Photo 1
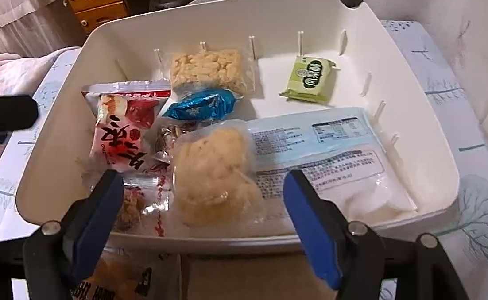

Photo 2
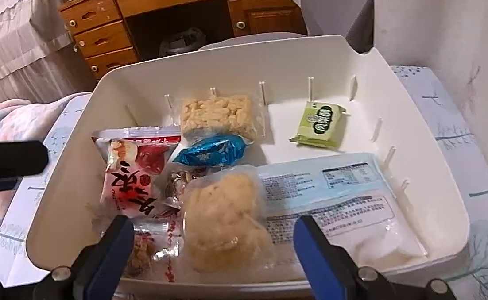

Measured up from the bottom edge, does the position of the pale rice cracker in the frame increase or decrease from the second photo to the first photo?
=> increase
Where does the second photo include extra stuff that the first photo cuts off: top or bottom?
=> top
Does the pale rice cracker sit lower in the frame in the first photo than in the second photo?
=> no
